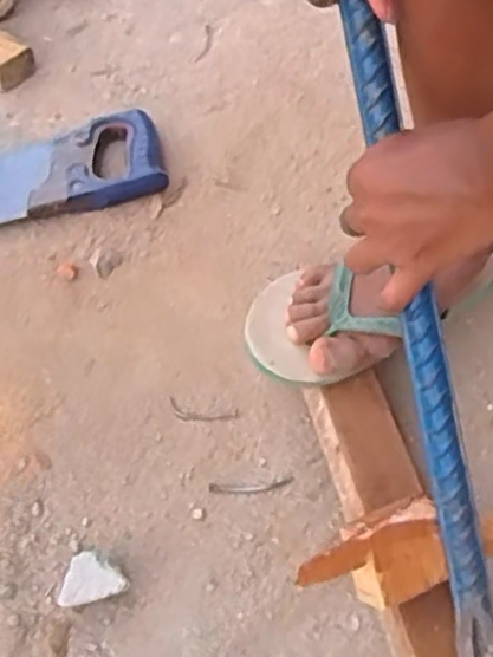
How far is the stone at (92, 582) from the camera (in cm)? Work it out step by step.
Edge pixels: (59, 587), (128, 587)
Physical size: about 5.3 cm
Apparent size = 128 - 59 = 69 px
Focal length: about 820 px
Distance from the camera = focal length * physical size / apparent size = 820 * 5.3 / 69 = 63.0 cm
